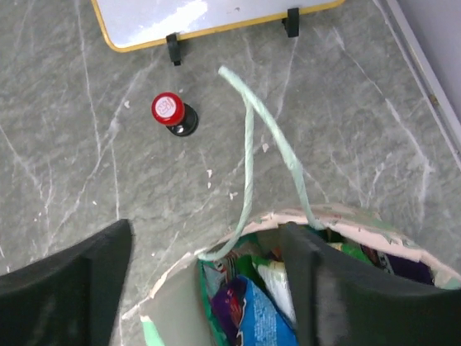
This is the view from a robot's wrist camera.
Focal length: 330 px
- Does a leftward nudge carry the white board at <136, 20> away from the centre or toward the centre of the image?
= away from the centre
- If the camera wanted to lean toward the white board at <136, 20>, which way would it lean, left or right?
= left
